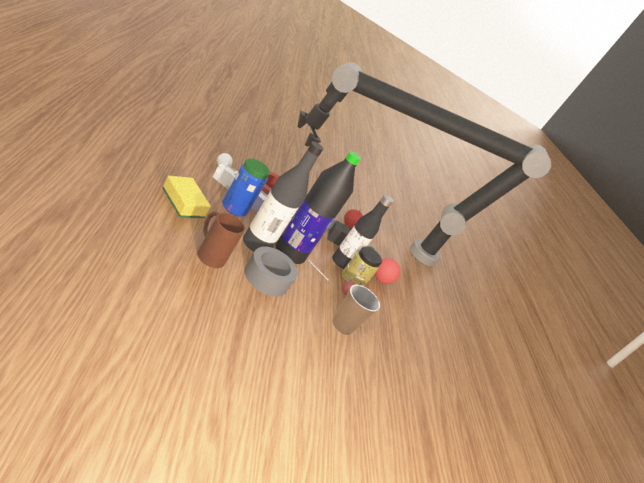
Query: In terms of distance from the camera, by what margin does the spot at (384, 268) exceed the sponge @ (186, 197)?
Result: The depth of the spot at (384, 268) exceeds that of the sponge @ (186, 197) by 0.22 metres.
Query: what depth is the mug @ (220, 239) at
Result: The camera is separated from the mug @ (220, 239) by 1.12 metres.
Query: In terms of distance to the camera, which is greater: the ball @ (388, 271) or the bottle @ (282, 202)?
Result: In terms of distance to the camera, between the ball @ (388, 271) and the bottle @ (282, 202) the larger belongs to the ball.
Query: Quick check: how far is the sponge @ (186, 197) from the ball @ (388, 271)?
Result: Taking depth into account, the sponge @ (186, 197) and the ball @ (388, 271) are 0.57 metres apart.
